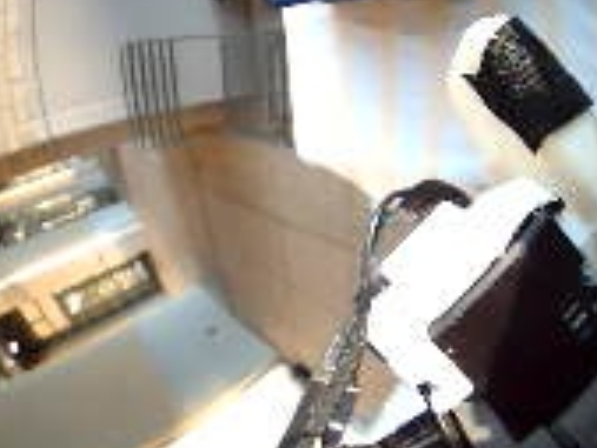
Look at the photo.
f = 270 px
The spot at pixel (263, 241) is at a depth of 2.23 m.
The range offset of the spot at pixel (217, 287) beyond the spot at pixel (422, 114) is 3.37 m.
When the spot at pixel (181, 93) and the spot at pixel (439, 86) are compared by camera distance, the farther is the spot at pixel (181, 93).
